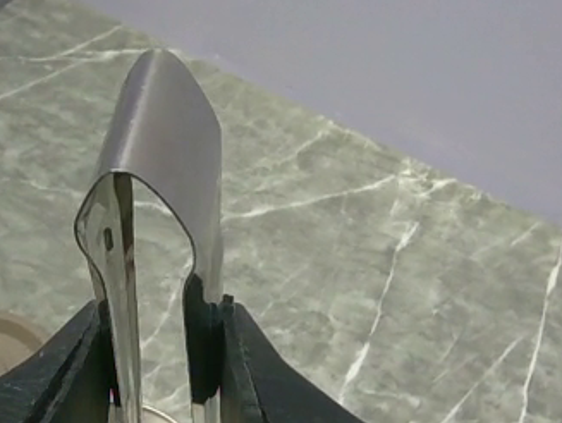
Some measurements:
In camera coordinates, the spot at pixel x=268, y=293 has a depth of 45.5 centimeters.
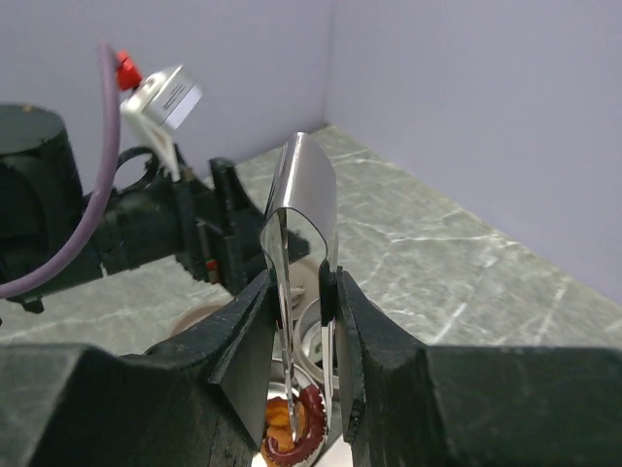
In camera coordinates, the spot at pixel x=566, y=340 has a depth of 48.6 centimeters.
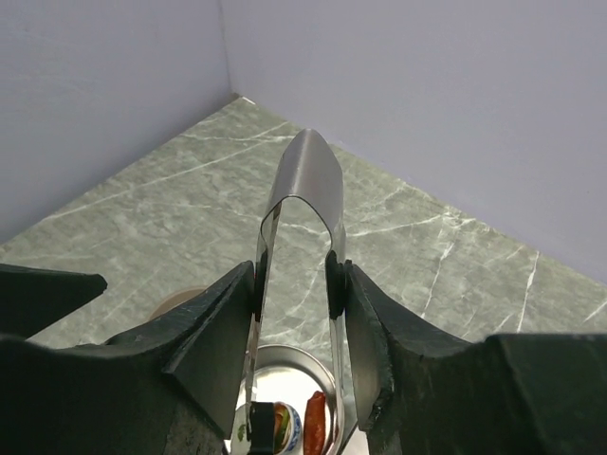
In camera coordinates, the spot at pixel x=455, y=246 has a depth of 46.8 centimeters.
